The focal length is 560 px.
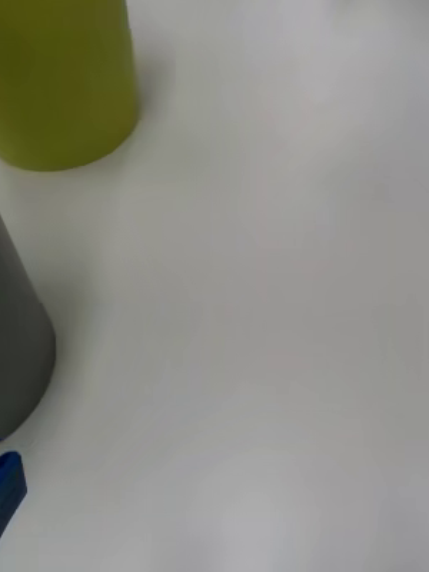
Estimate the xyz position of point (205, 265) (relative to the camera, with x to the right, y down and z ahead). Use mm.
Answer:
(-7, -17, 466)

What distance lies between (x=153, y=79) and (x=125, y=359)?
0.325m

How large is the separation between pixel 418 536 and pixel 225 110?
0.417 m

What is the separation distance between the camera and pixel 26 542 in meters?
0.364

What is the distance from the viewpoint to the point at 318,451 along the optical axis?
1.225ft

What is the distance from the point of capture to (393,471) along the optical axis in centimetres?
36.0

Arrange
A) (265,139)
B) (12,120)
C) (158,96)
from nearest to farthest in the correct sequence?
(12,120) < (265,139) < (158,96)

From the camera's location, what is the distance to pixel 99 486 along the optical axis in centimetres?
37.8

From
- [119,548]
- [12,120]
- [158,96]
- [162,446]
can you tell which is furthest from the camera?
[158,96]

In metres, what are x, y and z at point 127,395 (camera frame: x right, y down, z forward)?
(-0.063, 0.080, 0.412)

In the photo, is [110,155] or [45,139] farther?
[110,155]

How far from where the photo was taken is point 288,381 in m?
0.403

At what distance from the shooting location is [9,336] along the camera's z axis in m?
0.353

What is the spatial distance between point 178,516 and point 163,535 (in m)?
0.014

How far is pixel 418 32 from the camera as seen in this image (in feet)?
1.974

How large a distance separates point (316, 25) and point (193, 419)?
1.527 feet

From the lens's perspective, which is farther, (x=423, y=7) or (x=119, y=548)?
(x=423, y=7)

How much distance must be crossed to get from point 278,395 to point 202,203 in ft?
0.629

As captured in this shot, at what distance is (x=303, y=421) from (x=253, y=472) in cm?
5.0

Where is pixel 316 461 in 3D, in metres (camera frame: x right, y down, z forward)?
(0.069, 0.118, 0.370)

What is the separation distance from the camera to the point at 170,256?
1.557 ft

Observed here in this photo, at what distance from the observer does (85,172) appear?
53.9 centimetres
